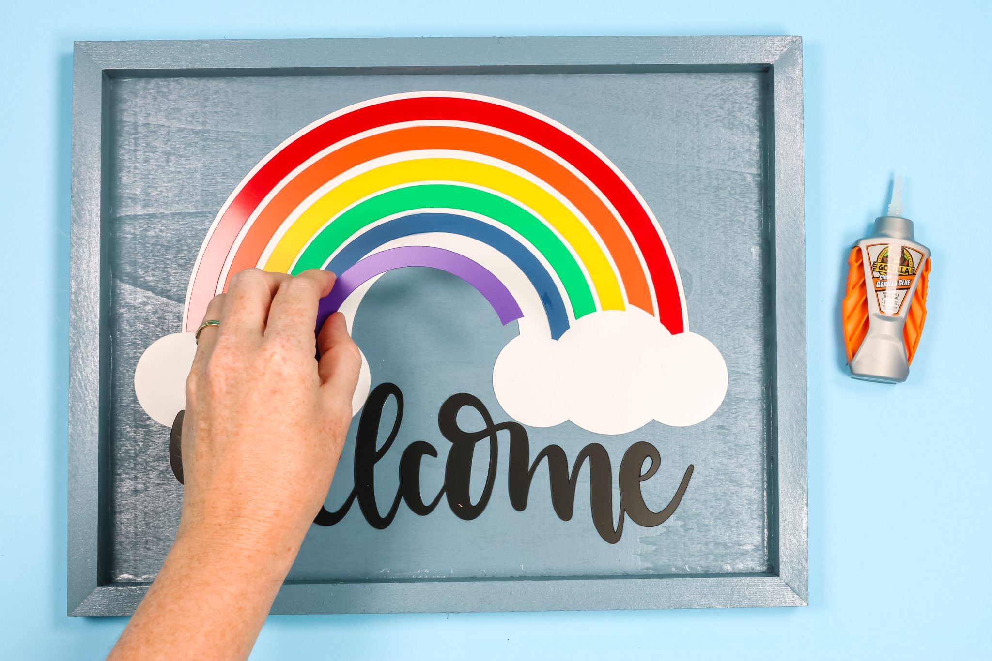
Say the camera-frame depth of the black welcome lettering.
The depth is 41.2 cm.

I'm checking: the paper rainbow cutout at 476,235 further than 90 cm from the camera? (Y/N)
N.

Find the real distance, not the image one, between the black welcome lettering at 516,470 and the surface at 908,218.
Approximately 27.2 cm.

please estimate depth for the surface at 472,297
It's about 41.5 cm away.

